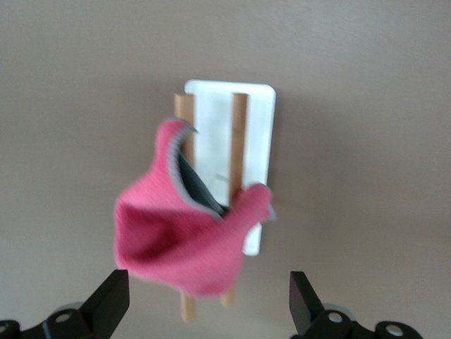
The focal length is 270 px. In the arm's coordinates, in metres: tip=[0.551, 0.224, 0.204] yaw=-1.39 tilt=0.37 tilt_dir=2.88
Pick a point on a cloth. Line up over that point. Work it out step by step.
Cloth: at (190, 241)
Spot straight below the gripper: (229, 211)
Offset right in the picture ≈ -0.026 m
Offset up in the picture ≈ -0.010 m
Picture right, in the arm's axes = (cos(yaw), sin(yaw)) = (cos(-1.39), sin(-1.39)) = (0.180, -0.984)
Picture up, in the arm's axes = (-sin(yaw), cos(yaw)) = (0.984, 0.180)
Move = offset right × picture right + offset up × picture up = -0.026 × (0.180, -0.984) + (-0.010) × (0.984, 0.180) = (-0.015, 0.024) m
New position = tip + move = (0.551, 0.224) + (-0.015, 0.024) = (0.536, 0.248) m
Distance to move = √((-0.015)² + 0.024²) = 0.028 m
Lined up already (within 0.02 m)? 0.028 ≥ 0.02, so no
